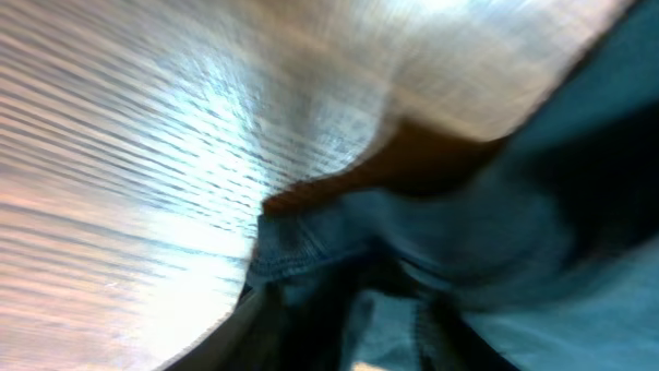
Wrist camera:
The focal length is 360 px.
Operator question: how far should I jog the arm left/right and up/down to center on the dark cloth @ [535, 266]? Reply in plain English.

The offset is 55 mm right and 3 mm up.

How far in front of the end effector tip, along its axis, is the dark cloth? Reply in plain English.

The dark cloth is 10 mm ahead.

